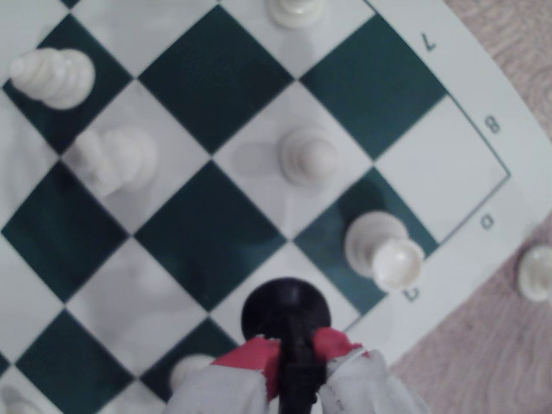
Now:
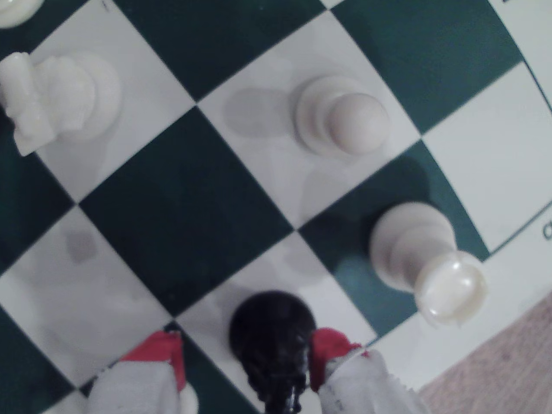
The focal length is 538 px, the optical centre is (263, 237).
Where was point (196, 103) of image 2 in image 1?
[211, 157]
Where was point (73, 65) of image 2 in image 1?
[124, 136]
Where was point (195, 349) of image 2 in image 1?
[223, 334]
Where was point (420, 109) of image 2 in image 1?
[371, 144]
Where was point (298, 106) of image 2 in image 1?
[282, 152]
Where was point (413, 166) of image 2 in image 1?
[369, 186]
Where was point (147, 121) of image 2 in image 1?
[178, 172]
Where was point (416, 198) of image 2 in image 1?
[374, 208]
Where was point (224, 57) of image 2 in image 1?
[227, 123]
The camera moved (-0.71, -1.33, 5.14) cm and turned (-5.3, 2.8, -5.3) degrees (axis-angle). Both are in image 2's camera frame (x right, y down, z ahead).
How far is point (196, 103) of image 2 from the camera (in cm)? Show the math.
Match in image 1: (211, 157)
Lens distortion: small
Corrected for the turn = (211, 157) rotated by (5.3, -2.8, 5.3) degrees = (193, 99)
Disparity in y = 99 − 103 = -4 px, too small to triangulate
Estimated depth ≈ 11.8 cm
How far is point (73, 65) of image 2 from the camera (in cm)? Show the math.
Match in image 1: (124, 136)
Lens distortion: too large to triangulate
Estimated depth ≈ 10.1 cm
